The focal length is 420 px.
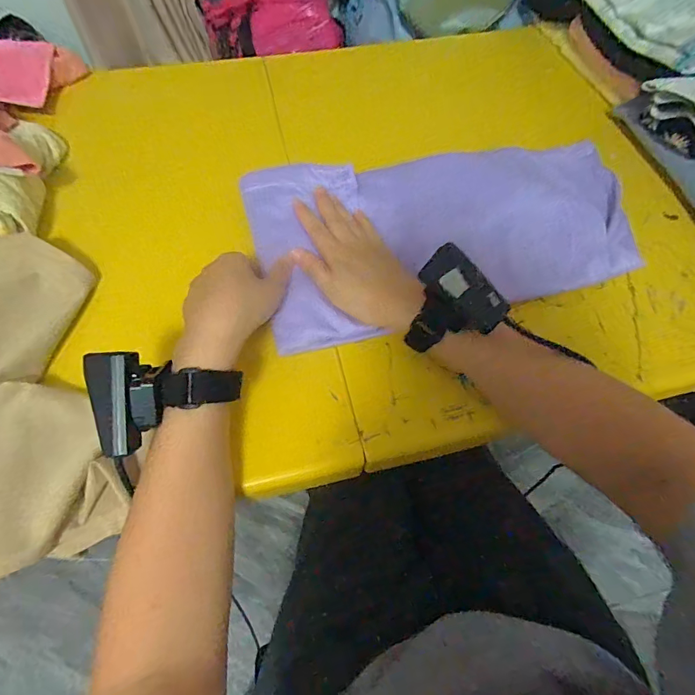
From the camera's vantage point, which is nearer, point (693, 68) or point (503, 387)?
point (503, 387)

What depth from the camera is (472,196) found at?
1.438ft

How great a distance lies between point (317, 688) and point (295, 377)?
29.6cm

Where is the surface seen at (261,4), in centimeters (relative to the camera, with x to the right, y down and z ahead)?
(-14.3, -56.8, 69.5)

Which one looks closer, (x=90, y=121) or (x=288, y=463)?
(x=288, y=463)

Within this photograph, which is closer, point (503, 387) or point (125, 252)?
point (503, 387)

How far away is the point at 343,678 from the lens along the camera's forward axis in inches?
15.35

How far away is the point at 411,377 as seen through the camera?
0.362 meters

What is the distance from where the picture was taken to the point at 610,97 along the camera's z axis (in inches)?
20.55

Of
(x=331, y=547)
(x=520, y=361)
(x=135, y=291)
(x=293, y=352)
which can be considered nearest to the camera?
(x=520, y=361)

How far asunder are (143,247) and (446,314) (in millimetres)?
322

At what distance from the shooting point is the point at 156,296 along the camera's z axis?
420mm

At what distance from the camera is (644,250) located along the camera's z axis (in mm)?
436

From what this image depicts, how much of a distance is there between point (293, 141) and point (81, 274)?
0.286 m

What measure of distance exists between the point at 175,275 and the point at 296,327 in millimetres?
157

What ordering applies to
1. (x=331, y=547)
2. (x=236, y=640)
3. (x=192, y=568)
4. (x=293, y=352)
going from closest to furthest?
(x=192, y=568) → (x=293, y=352) → (x=331, y=547) → (x=236, y=640)

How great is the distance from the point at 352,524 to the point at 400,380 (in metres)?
0.195

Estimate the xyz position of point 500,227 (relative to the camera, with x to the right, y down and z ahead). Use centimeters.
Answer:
(15.6, -12.3, 42.8)

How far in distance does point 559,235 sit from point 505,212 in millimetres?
59

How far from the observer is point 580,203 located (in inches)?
17.70

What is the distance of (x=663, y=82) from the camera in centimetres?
43.3

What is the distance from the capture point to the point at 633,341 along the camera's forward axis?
392 millimetres

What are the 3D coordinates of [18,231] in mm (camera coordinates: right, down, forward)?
(-303, -107, 386)
